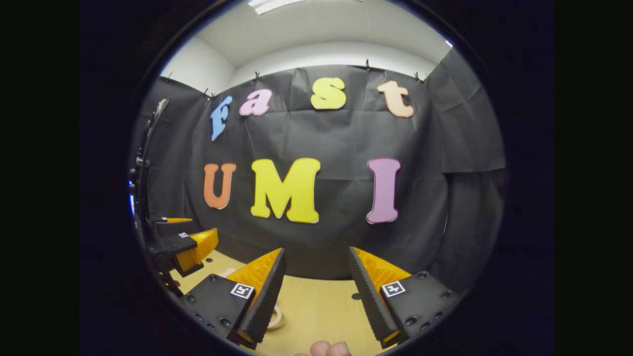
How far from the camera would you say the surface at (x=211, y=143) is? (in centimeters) 97cm
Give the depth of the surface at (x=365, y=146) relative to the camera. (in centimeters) 71cm
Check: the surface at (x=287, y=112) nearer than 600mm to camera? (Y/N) N
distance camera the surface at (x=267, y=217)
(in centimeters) 81cm
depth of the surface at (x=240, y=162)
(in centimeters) 87cm
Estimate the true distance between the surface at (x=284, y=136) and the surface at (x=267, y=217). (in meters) 0.49m
